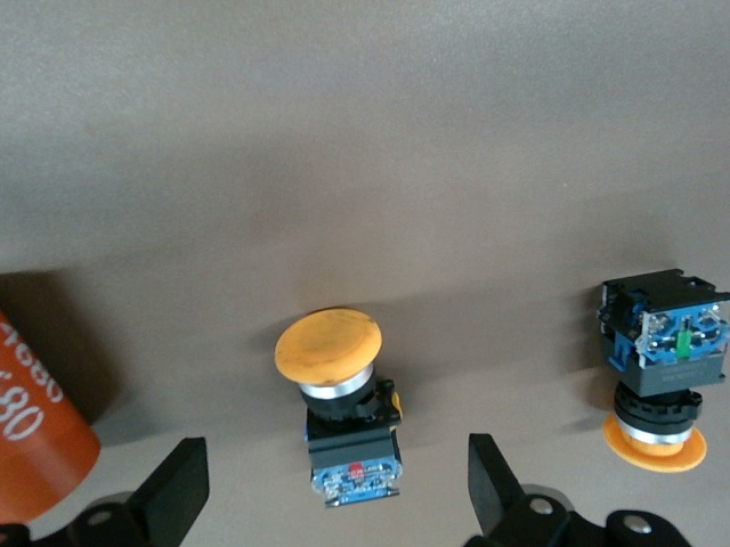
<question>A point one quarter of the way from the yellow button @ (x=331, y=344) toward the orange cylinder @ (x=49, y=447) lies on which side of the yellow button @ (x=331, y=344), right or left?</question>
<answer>Left.</answer>
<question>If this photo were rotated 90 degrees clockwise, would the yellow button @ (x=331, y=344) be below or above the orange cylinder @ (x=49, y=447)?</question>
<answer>Below.</answer>
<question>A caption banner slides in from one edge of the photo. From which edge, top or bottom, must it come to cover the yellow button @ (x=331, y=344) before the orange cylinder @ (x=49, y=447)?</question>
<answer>Top.</answer>
